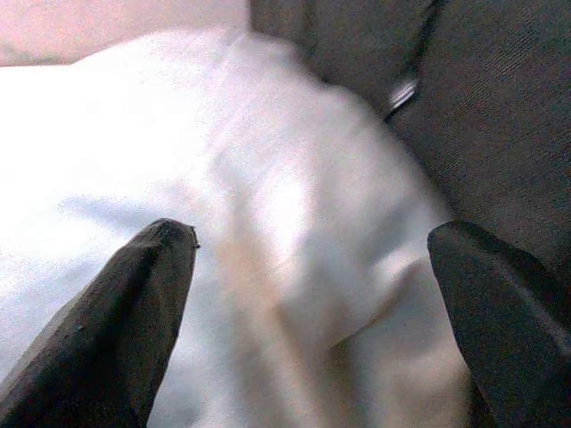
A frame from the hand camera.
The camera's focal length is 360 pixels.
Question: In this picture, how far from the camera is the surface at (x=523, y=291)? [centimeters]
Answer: About 6.7 centimeters

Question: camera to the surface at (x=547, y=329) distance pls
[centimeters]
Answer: About 6.1 centimeters

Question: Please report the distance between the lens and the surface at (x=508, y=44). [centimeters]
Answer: About 13.1 centimeters

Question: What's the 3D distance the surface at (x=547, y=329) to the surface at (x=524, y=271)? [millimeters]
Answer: About 13 millimeters

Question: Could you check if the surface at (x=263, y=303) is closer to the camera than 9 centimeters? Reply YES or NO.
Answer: NO

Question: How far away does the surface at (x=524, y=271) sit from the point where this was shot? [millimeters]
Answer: About 70 millimeters

